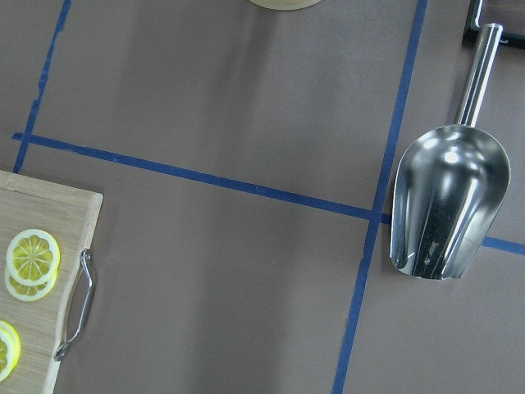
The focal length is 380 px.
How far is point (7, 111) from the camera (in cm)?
44.3
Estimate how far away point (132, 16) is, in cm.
43.9
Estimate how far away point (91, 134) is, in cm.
42.9
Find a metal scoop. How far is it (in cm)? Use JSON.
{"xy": [446, 201], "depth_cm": 35.1}
